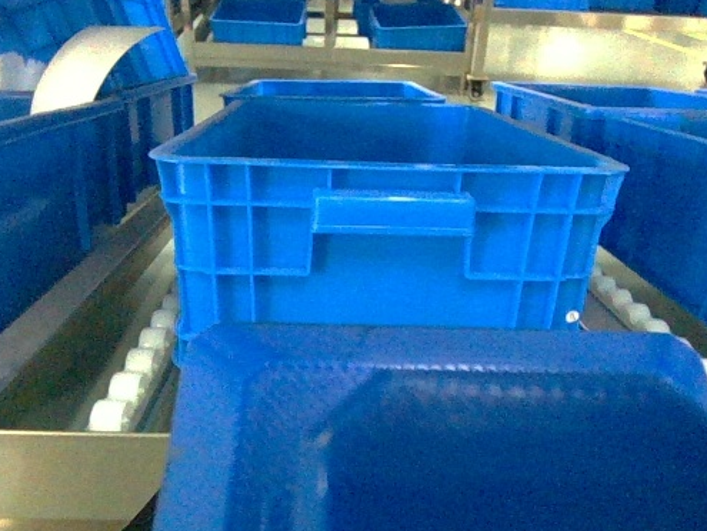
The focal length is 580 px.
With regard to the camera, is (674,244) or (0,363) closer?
(0,363)

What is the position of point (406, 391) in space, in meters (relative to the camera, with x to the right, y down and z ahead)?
(0.007, 0.016, 0.071)

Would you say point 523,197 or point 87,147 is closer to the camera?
point 523,197

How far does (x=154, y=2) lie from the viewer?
39.51 inches

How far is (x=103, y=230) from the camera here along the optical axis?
0.684 metres

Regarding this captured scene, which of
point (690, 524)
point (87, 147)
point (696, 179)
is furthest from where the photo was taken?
point (87, 147)

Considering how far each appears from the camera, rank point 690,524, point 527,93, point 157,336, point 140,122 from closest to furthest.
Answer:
point 690,524 < point 157,336 < point 140,122 < point 527,93

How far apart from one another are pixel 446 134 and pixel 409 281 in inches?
16.44

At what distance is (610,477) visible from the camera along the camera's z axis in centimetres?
6.4

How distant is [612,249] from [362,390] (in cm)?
71.7

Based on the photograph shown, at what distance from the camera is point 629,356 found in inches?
3.14

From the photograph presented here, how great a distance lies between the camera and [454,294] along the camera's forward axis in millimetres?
410

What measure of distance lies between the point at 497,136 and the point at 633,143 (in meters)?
0.162

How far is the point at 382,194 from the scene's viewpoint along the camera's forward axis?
36.7 cm

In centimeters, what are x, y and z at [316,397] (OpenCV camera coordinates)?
(-0.5, 1.7, 7.2)

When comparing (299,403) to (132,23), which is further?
(132,23)

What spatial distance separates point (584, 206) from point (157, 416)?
1.112 ft

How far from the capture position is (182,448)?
7.7 centimetres

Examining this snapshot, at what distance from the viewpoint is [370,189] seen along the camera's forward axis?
373 mm

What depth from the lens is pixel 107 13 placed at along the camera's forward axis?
786mm

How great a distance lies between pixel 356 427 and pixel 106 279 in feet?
1.741

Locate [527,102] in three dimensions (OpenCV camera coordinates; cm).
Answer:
(29.3, -27.6, 98.2)
